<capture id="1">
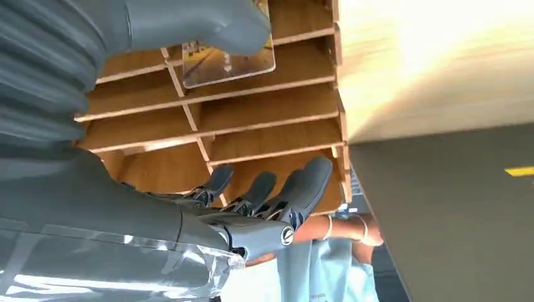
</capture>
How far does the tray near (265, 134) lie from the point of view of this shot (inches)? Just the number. 8.2
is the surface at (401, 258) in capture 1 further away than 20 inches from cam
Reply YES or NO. NO
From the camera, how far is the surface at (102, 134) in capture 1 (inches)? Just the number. 8.5
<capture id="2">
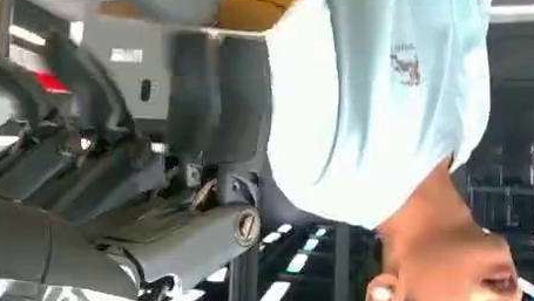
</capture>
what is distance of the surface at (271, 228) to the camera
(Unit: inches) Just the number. 138.6
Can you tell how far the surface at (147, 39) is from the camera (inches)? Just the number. 40.9
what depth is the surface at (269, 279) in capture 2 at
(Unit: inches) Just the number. 137.6
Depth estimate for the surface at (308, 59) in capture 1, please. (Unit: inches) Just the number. 7.4
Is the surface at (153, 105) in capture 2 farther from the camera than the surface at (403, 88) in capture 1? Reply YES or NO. YES
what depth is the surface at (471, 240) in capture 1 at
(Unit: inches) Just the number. 8.1
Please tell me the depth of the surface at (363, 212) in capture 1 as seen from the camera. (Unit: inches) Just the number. 22.4
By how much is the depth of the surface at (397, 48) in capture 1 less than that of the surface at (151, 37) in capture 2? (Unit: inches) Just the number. 30.6
